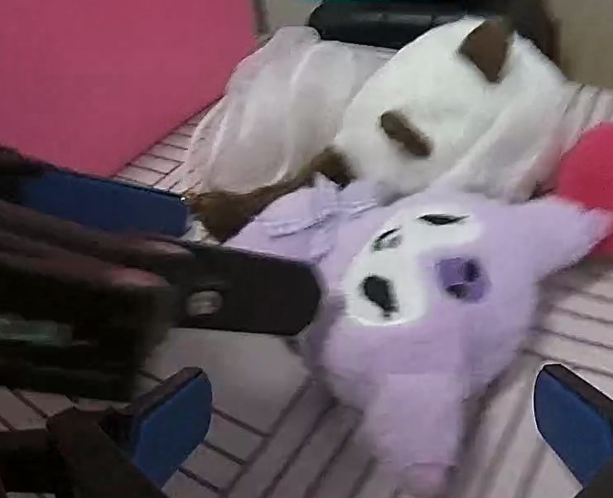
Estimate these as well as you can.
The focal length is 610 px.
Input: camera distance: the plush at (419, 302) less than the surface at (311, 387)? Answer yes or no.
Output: yes
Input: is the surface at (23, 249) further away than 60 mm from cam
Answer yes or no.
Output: yes
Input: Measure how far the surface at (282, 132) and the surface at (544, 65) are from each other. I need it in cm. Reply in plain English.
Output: The 3D distance between the surface at (282, 132) and the surface at (544, 65) comes to 10.3 cm.
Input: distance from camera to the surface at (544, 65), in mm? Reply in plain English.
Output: The surface at (544, 65) appears at a camera distance of 203 mm.
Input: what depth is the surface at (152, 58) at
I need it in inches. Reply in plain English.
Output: The depth of the surface at (152, 58) is 11.7 in.
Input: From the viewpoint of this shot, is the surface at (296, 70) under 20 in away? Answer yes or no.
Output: yes
